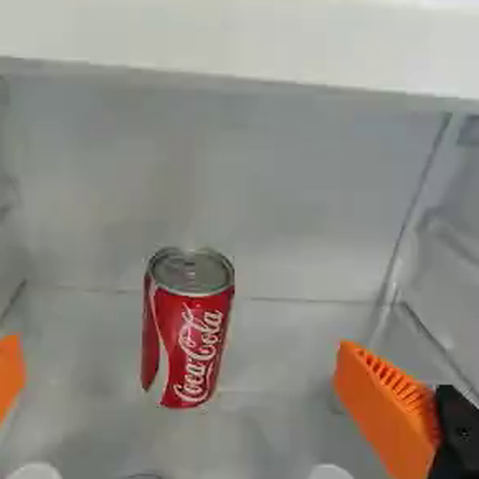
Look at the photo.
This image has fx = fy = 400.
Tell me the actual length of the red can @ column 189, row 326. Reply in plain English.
The object referred to as the red can @ column 189, row 326 is roughly 11.1 centimeters long.

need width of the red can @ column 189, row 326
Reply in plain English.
The red can @ column 189, row 326 has a width of 5.8 centimeters.

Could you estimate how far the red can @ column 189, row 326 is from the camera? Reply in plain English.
The distance between the camera and the red can @ column 189, row 326 comes out to 25.7 centimeters.

